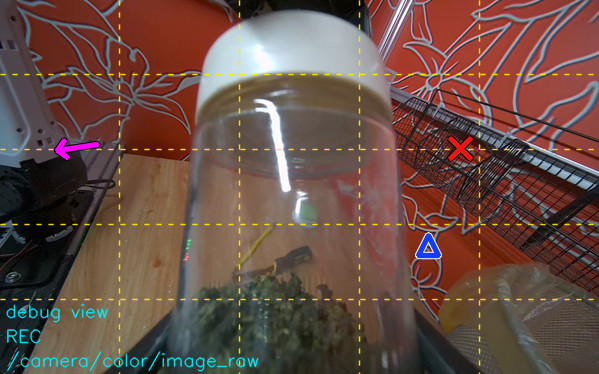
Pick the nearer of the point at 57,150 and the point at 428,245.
the point at 57,150
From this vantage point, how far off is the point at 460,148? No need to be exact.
approx. 52 centimetres
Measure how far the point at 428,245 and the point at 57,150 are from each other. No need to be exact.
approx. 78 centimetres
